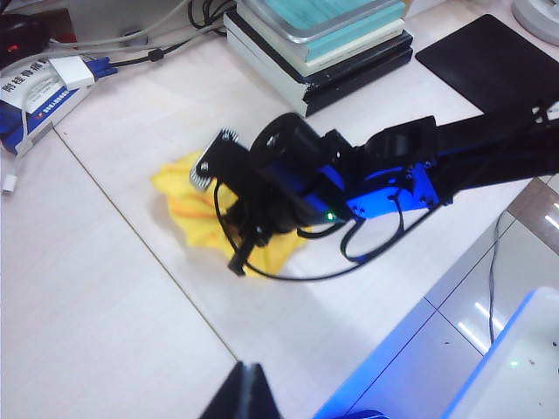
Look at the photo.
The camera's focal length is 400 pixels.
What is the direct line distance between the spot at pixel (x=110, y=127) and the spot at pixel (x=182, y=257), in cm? About 22.9cm
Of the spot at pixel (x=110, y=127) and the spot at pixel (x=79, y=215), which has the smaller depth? The spot at pixel (x=79, y=215)
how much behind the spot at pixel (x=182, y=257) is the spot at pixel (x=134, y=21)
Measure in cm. About 14.2cm
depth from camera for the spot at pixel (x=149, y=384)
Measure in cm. About 41.2cm
